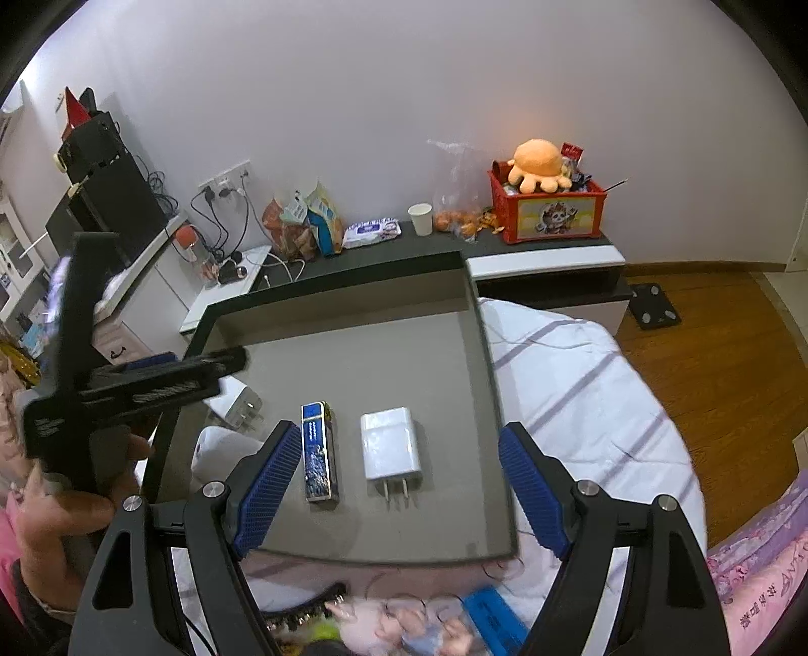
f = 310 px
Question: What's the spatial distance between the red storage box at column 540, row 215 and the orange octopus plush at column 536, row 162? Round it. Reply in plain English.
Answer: About 0.16m, straight-line.

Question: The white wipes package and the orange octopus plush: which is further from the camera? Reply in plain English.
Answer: The white wipes package, it's more distant.

